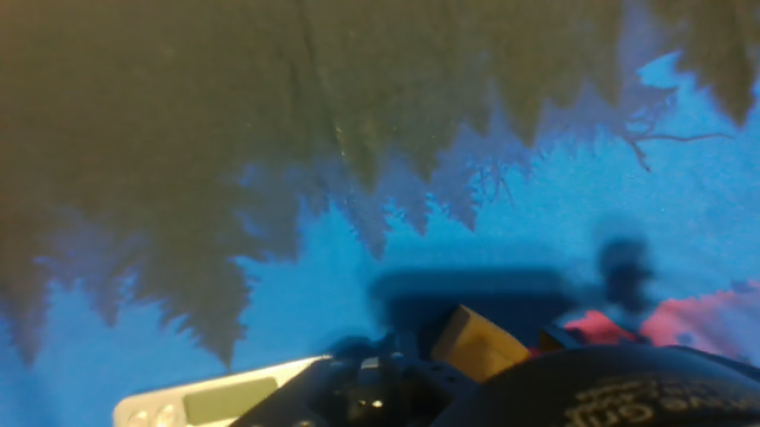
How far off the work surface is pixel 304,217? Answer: It's 0.0 inches up.
